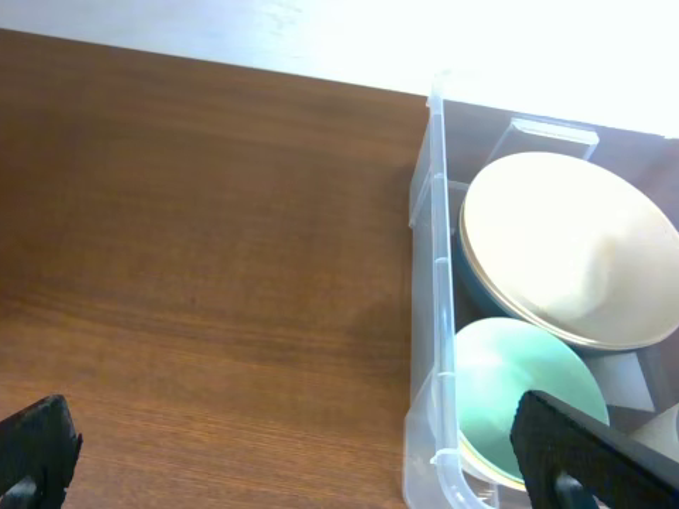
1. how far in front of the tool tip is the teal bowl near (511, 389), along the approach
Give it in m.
0.220 m.
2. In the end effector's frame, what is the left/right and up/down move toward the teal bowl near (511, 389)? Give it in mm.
Right: 175 mm and down: 193 mm.
